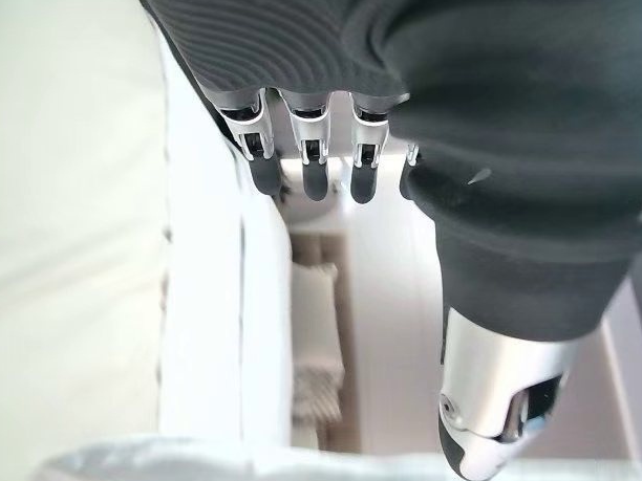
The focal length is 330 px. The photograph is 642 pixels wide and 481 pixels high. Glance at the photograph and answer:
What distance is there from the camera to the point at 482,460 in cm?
7.8

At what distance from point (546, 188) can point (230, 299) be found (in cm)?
93.1

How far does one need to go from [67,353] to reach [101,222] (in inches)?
7.03

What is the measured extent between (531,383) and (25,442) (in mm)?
477

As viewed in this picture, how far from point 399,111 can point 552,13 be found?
2.5 centimetres

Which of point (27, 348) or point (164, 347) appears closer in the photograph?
point (27, 348)

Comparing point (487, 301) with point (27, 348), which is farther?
point (27, 348)

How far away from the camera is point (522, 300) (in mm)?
58

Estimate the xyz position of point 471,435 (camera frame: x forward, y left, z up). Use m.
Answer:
(0.077, -0.037, -0.048)

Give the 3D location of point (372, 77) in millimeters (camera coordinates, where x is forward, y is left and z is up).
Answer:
(76, -12, 36)

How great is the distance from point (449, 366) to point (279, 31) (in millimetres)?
83

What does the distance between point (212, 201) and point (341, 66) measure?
0.83m

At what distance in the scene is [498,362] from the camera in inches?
2.59

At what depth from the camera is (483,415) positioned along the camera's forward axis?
73mm

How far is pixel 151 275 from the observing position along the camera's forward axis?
0.58 meters

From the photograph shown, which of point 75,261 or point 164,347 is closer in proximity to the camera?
point 75,261

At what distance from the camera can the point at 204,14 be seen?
74 millimetres

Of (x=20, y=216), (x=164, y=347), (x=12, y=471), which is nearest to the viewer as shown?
(x=12, y=471)

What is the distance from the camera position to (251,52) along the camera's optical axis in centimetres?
8.0

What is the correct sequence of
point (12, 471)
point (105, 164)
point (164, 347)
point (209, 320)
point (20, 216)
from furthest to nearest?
point (209, 320), point (164, 347), point (105, 164), point (20, 216), point (12, 471)

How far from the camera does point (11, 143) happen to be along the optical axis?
37.5 cm

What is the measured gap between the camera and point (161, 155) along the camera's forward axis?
651 mm

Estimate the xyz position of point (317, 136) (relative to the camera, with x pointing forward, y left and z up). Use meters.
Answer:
(0.166, 0.001, 0.051)
